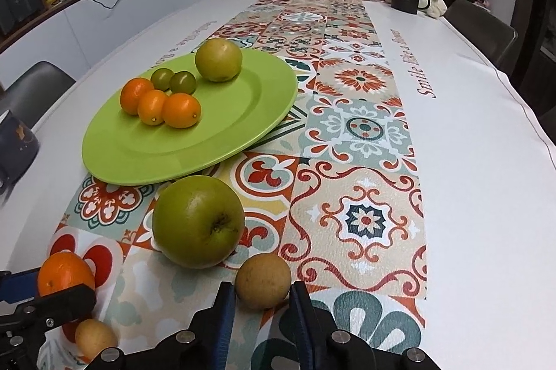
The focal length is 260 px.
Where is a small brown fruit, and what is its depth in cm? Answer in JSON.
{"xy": [263, 281], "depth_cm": 11.3}
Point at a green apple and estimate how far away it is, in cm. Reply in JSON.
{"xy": [198, 222], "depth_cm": 11.3}
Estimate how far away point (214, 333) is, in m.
0.079
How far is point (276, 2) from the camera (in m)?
0.478
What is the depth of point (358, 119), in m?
0.196
